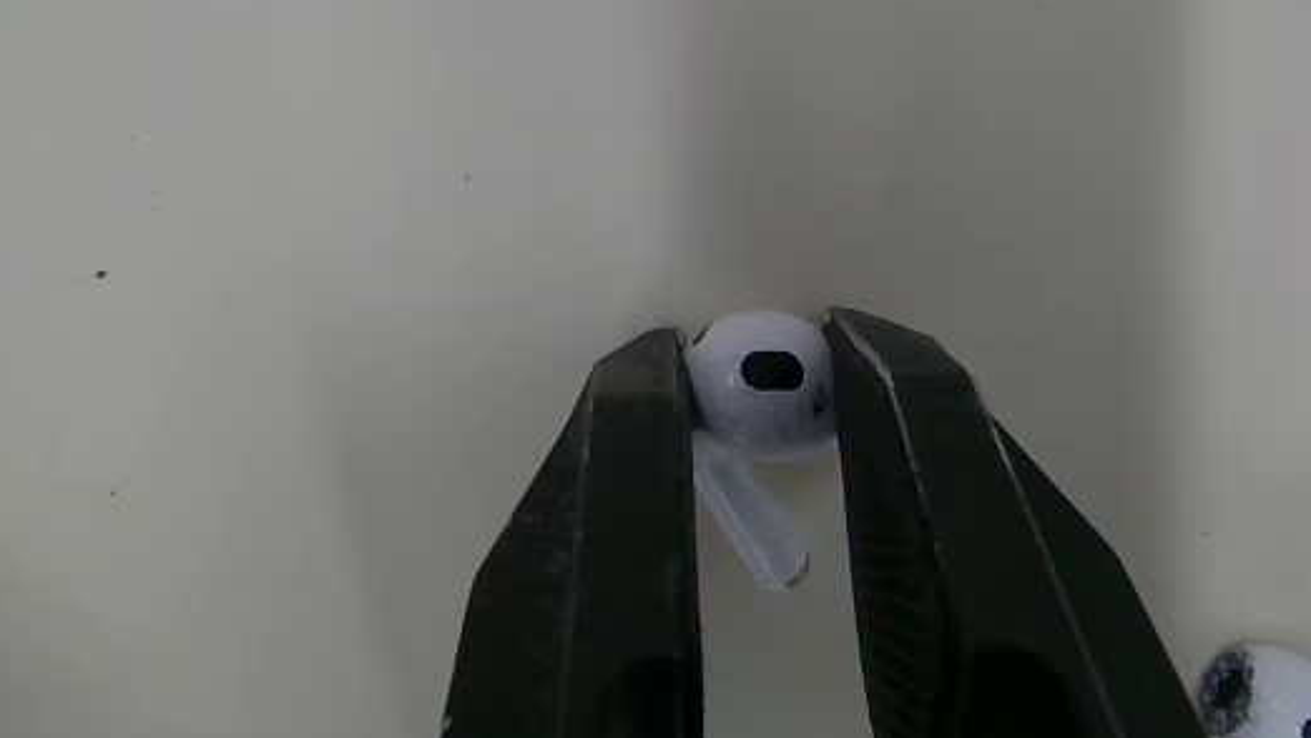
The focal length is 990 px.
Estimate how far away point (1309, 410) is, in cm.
10.7
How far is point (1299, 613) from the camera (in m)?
0.11
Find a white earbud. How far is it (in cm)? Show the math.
Pixel: (759, 365)
Opposite edges: (759, 312), (759, 583)
Apparent size = 583 - 312 = 271 px
Real size ~ 2.8 cm
Distance from the camera = focal length * real size / apparent size = 990 * 2.8 / 271 = 10.2 cm
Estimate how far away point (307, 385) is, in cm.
10.0
